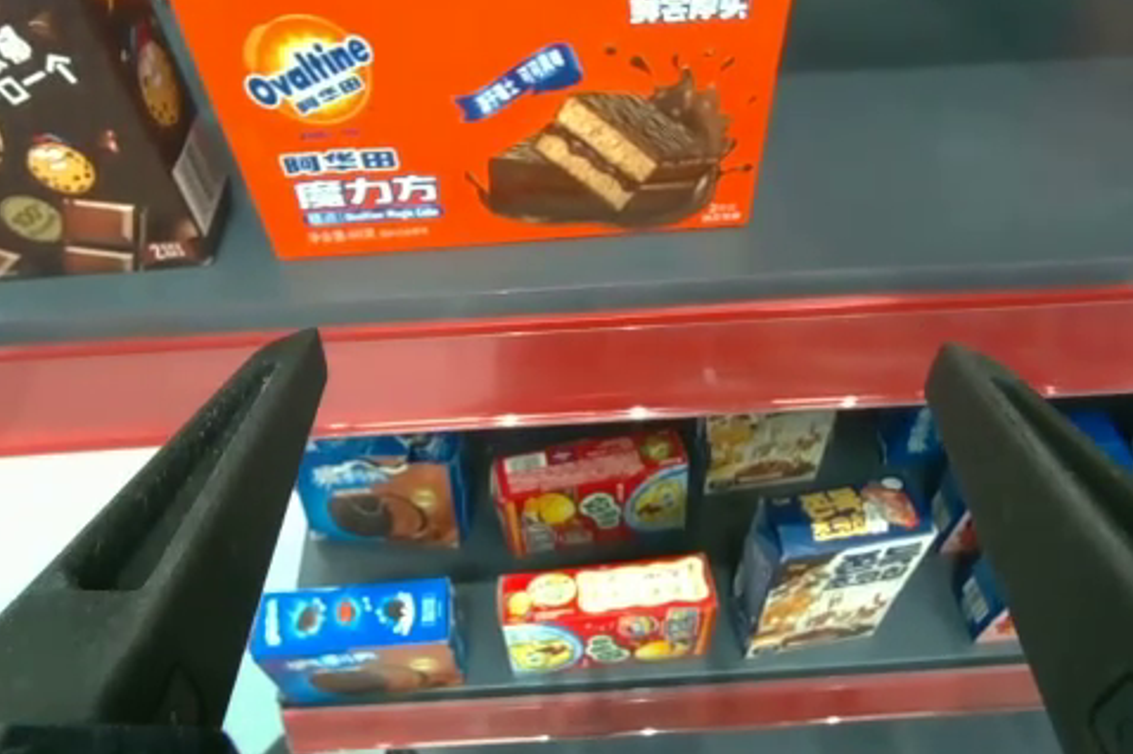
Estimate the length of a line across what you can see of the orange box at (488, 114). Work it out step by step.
True size ≈ 16.4 cm
Edges: (219, 114), (766, 114)
Apparent size = 766 - 219 = 547 px
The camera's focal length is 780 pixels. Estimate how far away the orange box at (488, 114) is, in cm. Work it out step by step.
Distance from the camera = focal length · true size / apparent size = 780 · 16.4 / 547 = 23.4 cm
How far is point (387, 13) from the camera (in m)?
0.205
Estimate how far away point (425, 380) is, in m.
0.256
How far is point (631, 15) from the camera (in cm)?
20.9
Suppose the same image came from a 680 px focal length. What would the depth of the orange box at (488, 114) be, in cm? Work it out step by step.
Distance from the camera = focal length · true size / apparent size = 680 · 16.4 / 547 = 20.4 cm
